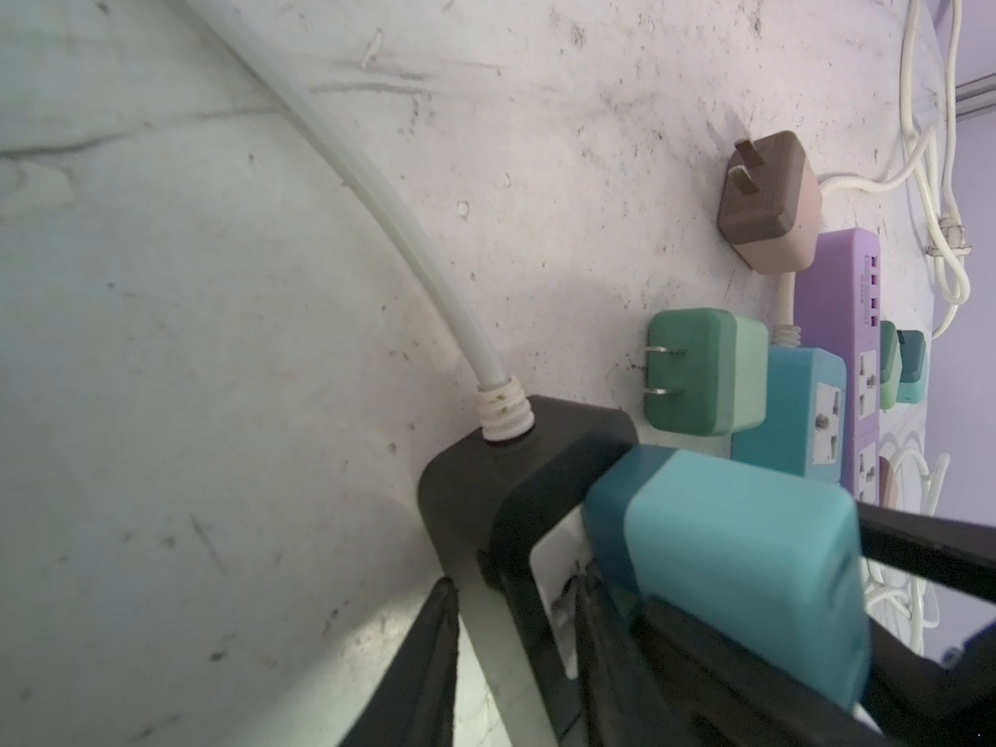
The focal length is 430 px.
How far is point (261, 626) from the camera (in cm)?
8.5
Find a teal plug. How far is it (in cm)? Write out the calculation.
Pixel: (722, 537)
Endpoints: (708, 623), (788, 474)
Size in the image = sqrt((788 - 708)**2 + (623 - 474)**2) = 169 px
Physical size ~ 2.9 cm
Distance from the camera = focal length * physical size / size in the image = 430 * 2.9 / 169 = 7.4 cm
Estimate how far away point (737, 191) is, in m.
0.186
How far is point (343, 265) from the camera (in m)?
0.094
